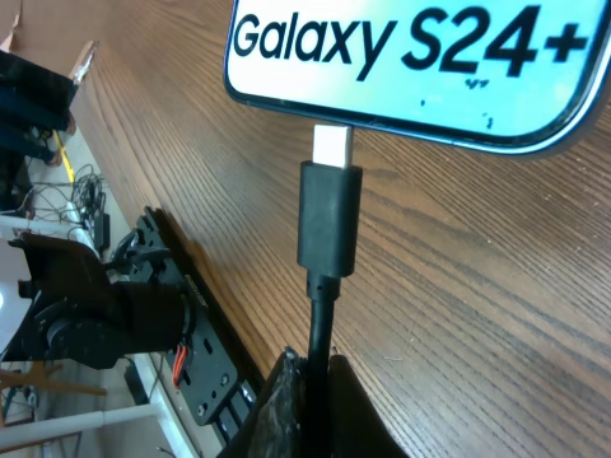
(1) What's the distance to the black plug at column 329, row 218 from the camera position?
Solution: 8.6 cm
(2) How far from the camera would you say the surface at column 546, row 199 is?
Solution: 23.7 cm
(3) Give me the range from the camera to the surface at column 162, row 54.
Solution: 56.9 cm
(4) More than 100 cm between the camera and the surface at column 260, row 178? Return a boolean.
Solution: false
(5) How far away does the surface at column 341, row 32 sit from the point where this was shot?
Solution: 7.5 cm
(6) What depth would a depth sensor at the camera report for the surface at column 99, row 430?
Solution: 207.5 cm
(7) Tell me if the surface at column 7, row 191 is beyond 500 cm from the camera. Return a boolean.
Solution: false
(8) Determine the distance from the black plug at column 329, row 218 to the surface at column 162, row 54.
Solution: 57.4 cm
